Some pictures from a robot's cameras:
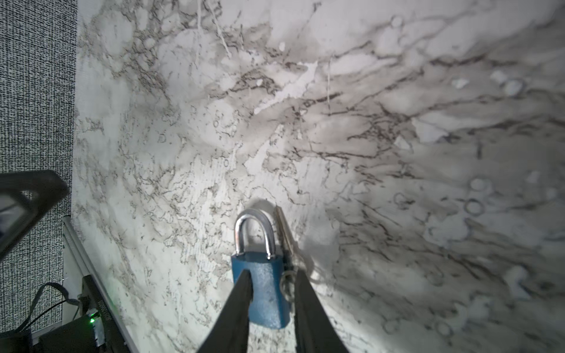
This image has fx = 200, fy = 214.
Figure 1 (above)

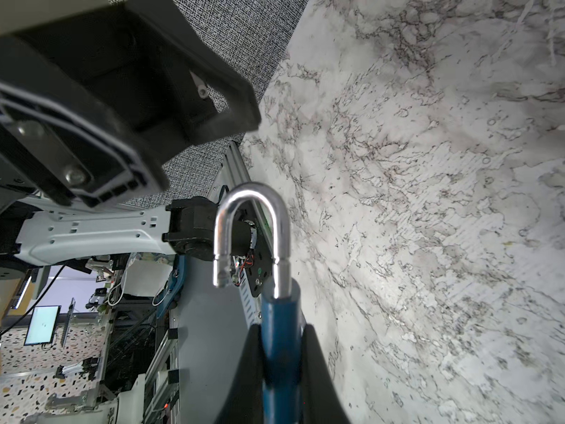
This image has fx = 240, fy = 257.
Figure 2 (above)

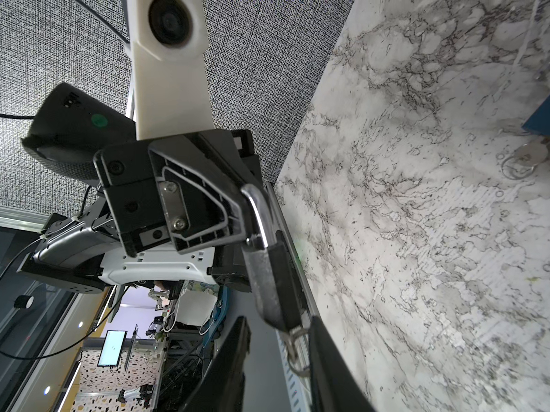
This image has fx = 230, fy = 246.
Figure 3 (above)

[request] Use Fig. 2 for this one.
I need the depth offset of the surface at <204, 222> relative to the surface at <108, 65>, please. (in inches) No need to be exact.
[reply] 10
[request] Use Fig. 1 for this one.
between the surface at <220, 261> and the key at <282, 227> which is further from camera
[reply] surface at <220, 261>
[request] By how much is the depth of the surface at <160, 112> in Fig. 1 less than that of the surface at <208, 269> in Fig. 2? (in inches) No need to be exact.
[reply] 17
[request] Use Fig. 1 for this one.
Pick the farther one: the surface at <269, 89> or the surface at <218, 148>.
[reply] surface at <218, 148>
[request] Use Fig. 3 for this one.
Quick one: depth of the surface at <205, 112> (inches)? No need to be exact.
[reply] 6
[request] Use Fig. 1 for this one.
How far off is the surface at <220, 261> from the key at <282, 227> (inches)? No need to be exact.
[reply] 3
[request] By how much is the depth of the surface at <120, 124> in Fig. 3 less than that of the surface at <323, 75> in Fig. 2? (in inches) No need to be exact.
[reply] 7
